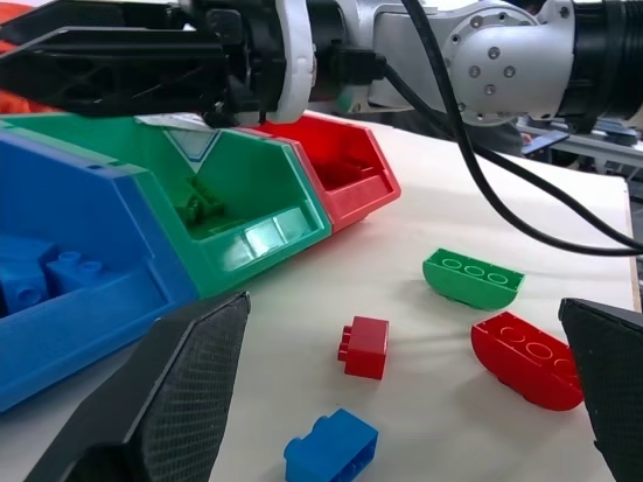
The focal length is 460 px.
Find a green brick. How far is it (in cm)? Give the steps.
Location: (481, 285)
Edge pixels: (422, 266), (516, 296)
Apparent size = sqrt((516 - 422)^2 + (296 - 266)^2) = 99 px
Real size: about 6.2 cm
Distance = focal length * real size / apparent size = 460 * 6.2 / 99 = 28.8 cm
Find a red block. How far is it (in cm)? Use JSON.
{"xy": [362, 353], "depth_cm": 22.2}
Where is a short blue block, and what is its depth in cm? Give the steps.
Location: (325, 460)
Edge pixels: (309, 434), (354, 476)
Apparent size = sqrt((354 - 309)^2 + (476 - 434)^2) = 62 px
Real size: about 2.3 cm
Distance = focal length * real size / apparent size = 460 * 2.3 / 62 = 17.1 cm
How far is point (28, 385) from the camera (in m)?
0.156
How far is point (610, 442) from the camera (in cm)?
8.2
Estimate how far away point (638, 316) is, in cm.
8.4
